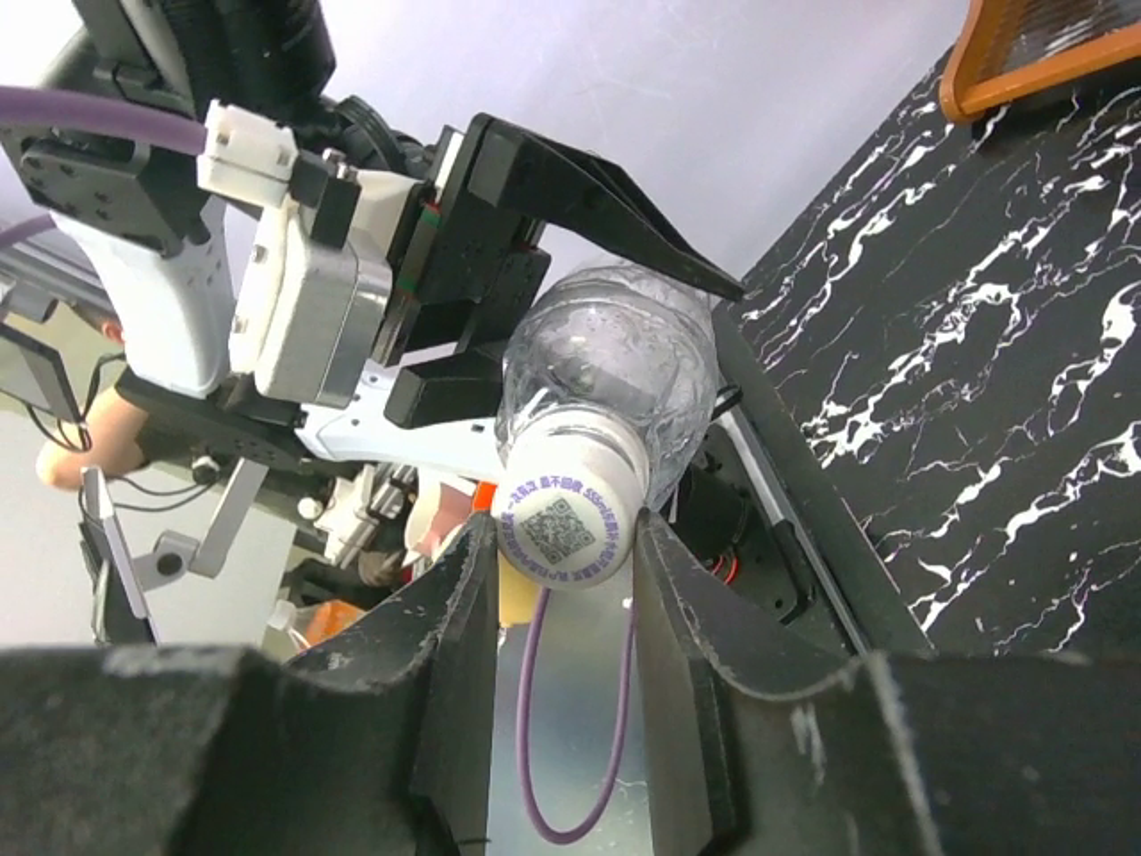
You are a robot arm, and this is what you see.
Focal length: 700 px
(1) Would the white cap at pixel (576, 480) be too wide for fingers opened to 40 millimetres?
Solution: Nope.
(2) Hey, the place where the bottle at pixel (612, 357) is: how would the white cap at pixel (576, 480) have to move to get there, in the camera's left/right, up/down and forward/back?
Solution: Right by 9 millimetres, then up by 28 millimetres, then forward by 38 millimetres.
